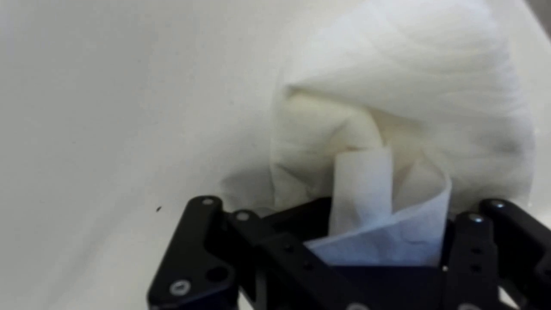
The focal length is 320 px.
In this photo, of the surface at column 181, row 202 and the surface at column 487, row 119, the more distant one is the surface at column 181, row 202.
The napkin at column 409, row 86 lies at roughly 11.4 cm from the camera.
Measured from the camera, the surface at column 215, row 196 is 13.2 cm away.
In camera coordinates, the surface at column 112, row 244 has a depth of 16.2 cm.
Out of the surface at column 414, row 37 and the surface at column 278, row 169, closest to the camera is the surface at column 414, row 37.
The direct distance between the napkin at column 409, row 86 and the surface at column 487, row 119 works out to 3.4 cm.
